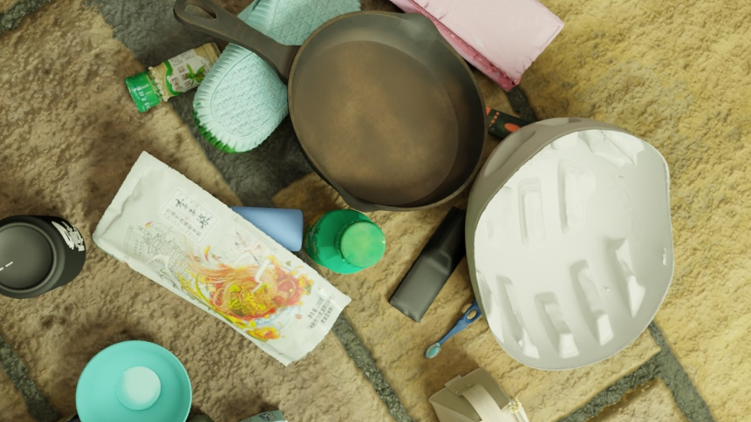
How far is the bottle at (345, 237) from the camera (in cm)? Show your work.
Endpoints: (303, 244), (386, 244)
Physical span ≈ 8.6 cm
Span in pixels = 386 - 303 = 83 px
Focal length ≈ 800 px
Distance = focal length × physical span / span in pixels = 800 × 8.6 / 83 = 82.9 cm
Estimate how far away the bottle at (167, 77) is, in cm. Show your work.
Endpoints: (129, 94), (220, 52)
Physical span ≈ 11.1 cm
Span in pixels = √((220 - 129)² + (94 - 52)²) = 100 px
Distance = focal length × physical span / span in pixels = 800 × 11.1 / 100 = 88.8 cm
